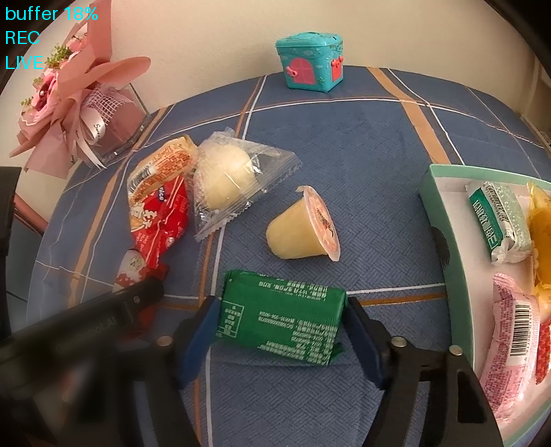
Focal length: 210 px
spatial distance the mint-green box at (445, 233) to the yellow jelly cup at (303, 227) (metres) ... 0.092
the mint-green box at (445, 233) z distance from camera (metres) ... 0.104
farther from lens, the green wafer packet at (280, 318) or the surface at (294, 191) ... surface at (294, 191)
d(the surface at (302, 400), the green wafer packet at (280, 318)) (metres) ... 0.057
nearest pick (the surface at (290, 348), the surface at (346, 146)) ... surface at (290, 348)
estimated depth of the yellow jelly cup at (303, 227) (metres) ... 0.109
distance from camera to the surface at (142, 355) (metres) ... 0.064
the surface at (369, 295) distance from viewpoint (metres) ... 0.119
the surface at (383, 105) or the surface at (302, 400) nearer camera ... surface at (302, 400)
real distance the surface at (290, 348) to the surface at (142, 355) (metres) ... 0.068
